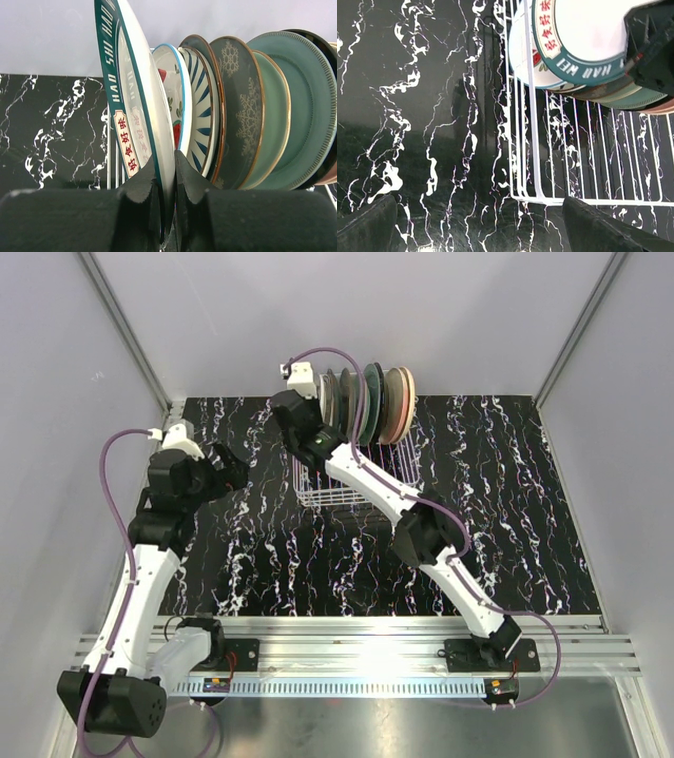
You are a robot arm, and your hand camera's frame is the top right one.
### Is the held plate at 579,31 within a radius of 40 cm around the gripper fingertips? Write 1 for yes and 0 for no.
1

